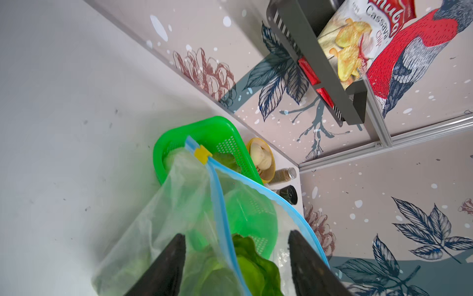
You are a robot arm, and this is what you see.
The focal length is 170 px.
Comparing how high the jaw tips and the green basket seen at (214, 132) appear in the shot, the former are lower.
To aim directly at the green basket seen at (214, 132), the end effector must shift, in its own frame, down.
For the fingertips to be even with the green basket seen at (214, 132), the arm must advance 0.40 meters.
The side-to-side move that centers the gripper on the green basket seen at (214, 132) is 0.06 meters left.
